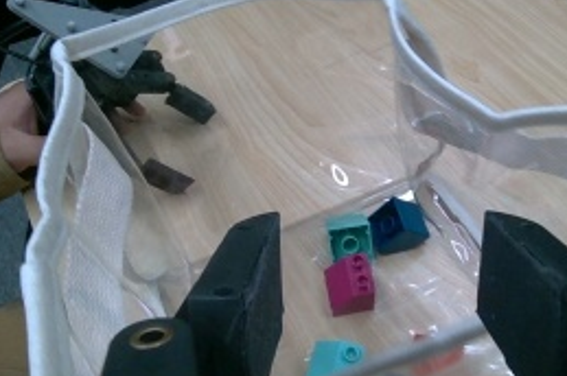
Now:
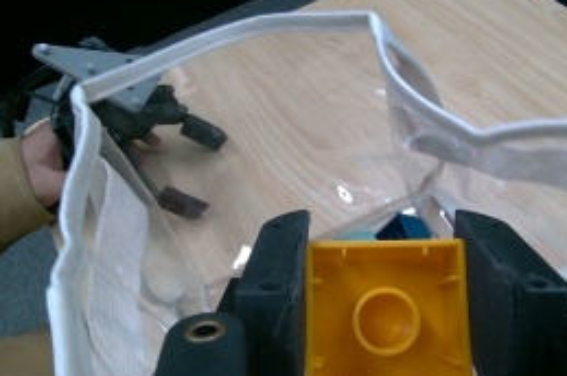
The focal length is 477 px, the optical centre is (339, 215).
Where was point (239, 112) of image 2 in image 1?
[229, 84]
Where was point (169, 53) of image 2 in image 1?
[159, 14]
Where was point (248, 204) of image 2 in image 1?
[236, 181]
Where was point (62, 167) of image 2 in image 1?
[37, 131]
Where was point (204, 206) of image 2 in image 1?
[189, 182]
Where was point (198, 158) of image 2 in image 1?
[184, 130]
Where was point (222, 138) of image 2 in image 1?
[210, 111]
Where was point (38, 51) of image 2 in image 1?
[13, 3]
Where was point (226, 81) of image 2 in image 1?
[216, 51]
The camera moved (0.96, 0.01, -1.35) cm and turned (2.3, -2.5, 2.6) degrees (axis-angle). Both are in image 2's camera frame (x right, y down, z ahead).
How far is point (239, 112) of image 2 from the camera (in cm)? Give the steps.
Match in image 1: (229, 84)
Lens distortion: small
With the camera's turn undone = (229, 84) rotated by (-2.3, 2.5, -2.6) degrees = (246, 110)
Shift in x = 246 - 239 = 7 px, too small to triangulate
Estimated depth ≈ 49.0 cm
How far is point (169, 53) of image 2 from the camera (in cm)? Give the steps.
Match in image 1: (159, 14)
Lens distortion: small
With the camera's turn undone = (159, 14) rotated by (-2.3, 2.5, -2.6) degrees = (177, 47)
Shift in x = 177 - 169 = 8 px, too small to triangulate
Estimated depth ≈ 27.5 cm
